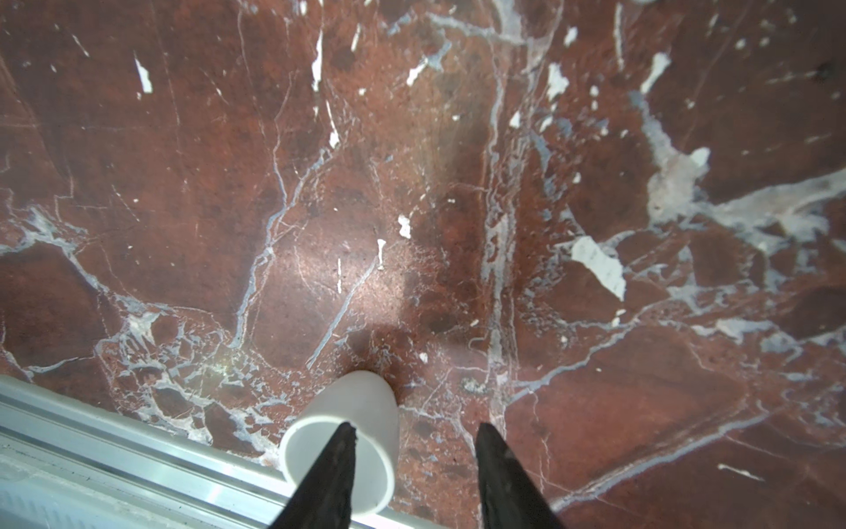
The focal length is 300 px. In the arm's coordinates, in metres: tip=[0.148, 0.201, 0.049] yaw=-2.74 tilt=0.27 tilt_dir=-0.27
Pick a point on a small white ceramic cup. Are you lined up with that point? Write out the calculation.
Small white ceramic cup: at (375, 413)
Spot straight below the gripper: (428, 357)
Error right in the image ~ -0.016 m
Error up in the image ~ -0.007 m
Image right, in the arm's axes = (cos(yaw), sin(yaw)) = (cos(-2.74), sin(-2.74)) = (-0.920, -0.391)
Image up, in the arm's axes = (-sin(yaw), cos(yaw)) = (0.391, -0.920)
Move = error right * image right + error up * image up = -0.016 * (-0.920, -0.391) + (-0.007) * (0.391, -0.920) = (0.012, 0.013) m
Goal = tip + move = (0.148, 0.201) + (0.012, 0.013) = (0.160, 0.214) m
Length of the move = sqrt(0.012**2 + 0.013**2) = 0.018 m
Lined up (within 0.02 m)? 0.018 < 0.02, so yes
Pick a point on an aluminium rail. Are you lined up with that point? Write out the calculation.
Aluminium rail: at (92, 440)
Spot straight below the gripper: (428, 357)
Error right in the image ~ -0.221 m
Error up in the image ~ -0.085 m
Image right, in the arm's axes = (cos(yaw), sin(yaw)) = (cos(-2.74), sin(-2.74)) = (-0.920, -0.391)
Image up, in the arm's axes = (-sin(yaw), cos(yaw)) = (0.391, -0.920)
Move = error right * image right + error up * image up = -0.221 * (-0.920, -0.391) + (-0.085) * (0.391, -0.920) = (0.170, 0.165) m
Goal = tip + move = (0.148, 0.201) + (0.170, 0.165) = (0.318, 0.366) m
Length of the move = sqrt(0.170**2 + 0.165**2) = 0.237 m
Lined up (within 0.02 m)? 0.237 >= 0.02, so no
